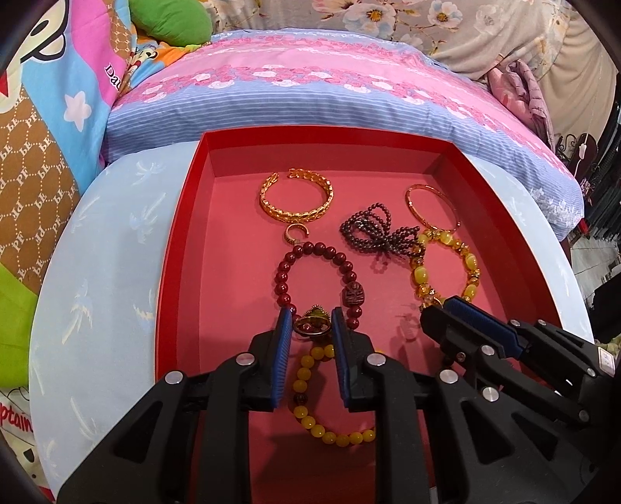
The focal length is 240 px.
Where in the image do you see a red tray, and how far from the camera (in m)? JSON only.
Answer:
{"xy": [177, 248], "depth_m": 0.111}

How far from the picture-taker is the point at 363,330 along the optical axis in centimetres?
13.8

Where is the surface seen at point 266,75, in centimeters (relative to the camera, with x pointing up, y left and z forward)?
(26.8, 6.7, 28.6)

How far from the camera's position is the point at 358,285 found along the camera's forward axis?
0.486ft

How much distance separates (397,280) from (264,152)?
148 mm

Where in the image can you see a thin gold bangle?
(433, 207)

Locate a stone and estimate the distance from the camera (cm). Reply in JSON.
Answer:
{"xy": [311, 326], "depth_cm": 13.2}

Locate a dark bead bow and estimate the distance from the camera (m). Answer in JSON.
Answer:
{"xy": [379, 235], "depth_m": 0.172}

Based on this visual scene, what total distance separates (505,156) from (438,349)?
41.5 cm

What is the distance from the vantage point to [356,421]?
4.19 inches

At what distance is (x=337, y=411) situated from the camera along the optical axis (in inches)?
4.31

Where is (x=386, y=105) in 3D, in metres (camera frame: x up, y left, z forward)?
(0.203, -0.106, 0.275)

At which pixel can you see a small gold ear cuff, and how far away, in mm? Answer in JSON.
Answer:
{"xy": [297, 233], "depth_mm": 174}

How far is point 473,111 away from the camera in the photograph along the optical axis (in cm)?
36.6

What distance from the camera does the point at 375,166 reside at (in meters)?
0.218

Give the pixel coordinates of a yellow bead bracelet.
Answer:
(322, 407)

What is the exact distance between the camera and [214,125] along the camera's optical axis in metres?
0.267

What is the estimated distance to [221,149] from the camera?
0.575ft

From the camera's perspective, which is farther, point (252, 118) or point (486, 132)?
point (486, 132)

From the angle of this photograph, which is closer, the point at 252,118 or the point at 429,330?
the point at 429,330

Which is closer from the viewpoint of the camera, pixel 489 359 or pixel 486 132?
pixel 489 359

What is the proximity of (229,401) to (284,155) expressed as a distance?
7.33 inches

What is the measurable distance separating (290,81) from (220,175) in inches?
7.82
